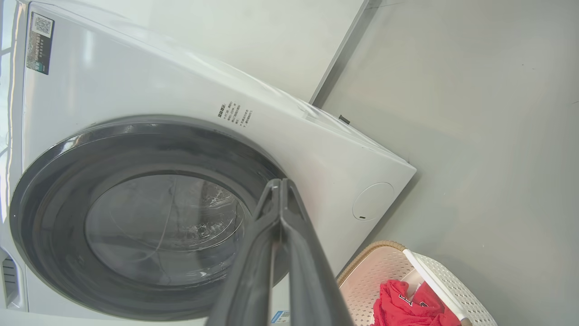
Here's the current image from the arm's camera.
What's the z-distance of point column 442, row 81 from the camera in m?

0.558 metres.

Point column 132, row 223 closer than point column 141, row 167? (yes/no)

No.

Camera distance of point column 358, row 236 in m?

0.573 metres.

